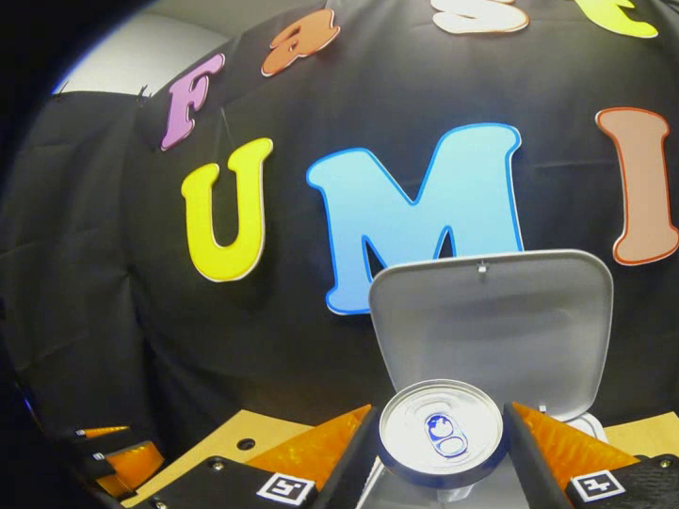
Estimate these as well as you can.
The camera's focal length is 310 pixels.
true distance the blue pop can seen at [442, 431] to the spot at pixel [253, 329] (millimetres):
558
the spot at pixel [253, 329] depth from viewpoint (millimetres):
608
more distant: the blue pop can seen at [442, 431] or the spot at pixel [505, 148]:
spot at pixel [505, 148]
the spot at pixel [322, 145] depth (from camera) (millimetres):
490
